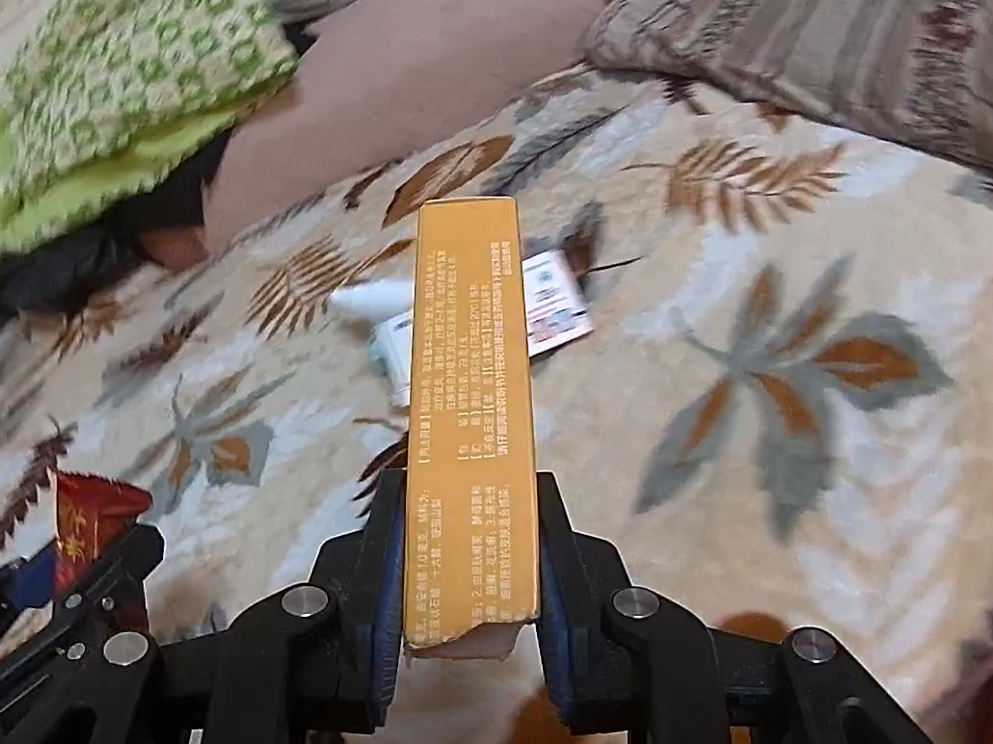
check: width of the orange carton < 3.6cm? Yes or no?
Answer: yes
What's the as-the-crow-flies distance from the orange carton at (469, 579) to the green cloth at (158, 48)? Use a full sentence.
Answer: The estimated distance from the green cloth at (158, 48) to the orange carton at (469, 579) is 77.2cm.
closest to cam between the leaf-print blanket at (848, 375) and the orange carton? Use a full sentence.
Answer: Of the two, the leaf-print blanket at (848, 375) and the orange carton, the one nearest the camera is the orange carton.
